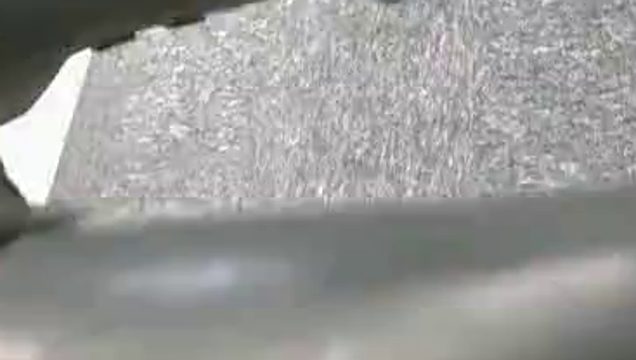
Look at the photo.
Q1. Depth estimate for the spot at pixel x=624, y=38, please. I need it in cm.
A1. 41.9 cm.

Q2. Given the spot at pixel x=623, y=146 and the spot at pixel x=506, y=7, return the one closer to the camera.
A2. The spot at pixel x=623, y=146.

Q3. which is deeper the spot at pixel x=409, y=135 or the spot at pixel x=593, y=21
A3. The spot at pixel x=409, y=135.

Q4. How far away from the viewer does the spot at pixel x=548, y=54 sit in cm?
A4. 45.7 cm.

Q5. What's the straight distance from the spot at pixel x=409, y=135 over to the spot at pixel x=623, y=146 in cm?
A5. 16.4 cm.

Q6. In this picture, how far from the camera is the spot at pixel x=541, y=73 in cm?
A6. 45.7 cm.

